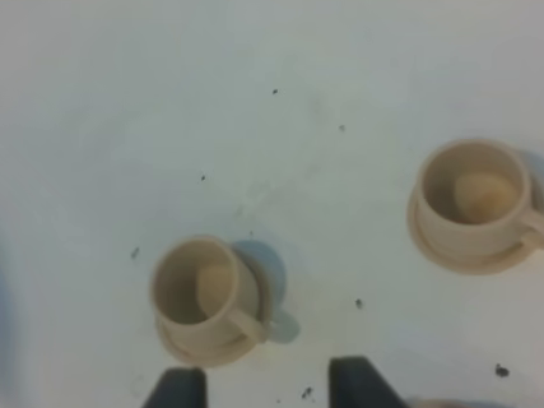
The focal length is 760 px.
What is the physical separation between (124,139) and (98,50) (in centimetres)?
9.7

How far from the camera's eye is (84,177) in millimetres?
555

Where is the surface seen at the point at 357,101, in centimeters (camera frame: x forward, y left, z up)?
(51.2, -5.6, 6.8)

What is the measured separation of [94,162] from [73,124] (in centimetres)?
4.5

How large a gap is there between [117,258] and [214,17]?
0.204m

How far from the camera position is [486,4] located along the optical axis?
520 mm

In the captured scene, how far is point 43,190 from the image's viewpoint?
0.563 meters

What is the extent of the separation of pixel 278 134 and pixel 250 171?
0.032 m

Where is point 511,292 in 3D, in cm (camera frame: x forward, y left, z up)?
(42.2, -12.8, -4.8)

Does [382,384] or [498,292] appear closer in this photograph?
[382,384]

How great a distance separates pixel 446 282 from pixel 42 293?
10.61 inches

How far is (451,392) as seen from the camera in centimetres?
40.9

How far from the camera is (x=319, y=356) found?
1.429 ft

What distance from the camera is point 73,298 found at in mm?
511

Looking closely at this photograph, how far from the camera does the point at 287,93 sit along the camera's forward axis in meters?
0.533

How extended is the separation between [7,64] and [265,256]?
31.2 cm

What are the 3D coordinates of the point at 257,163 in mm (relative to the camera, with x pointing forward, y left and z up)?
(512, 9, 27)

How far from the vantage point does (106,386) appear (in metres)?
0.475

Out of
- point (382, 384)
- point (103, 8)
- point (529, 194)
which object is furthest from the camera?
point (103, 8)

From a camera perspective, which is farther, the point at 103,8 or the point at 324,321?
the point at 103,8

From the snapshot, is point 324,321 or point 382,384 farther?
point 324,321

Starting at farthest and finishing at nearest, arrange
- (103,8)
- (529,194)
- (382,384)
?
(103,8) → (529,194) → (382,384)

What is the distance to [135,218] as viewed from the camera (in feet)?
1.720
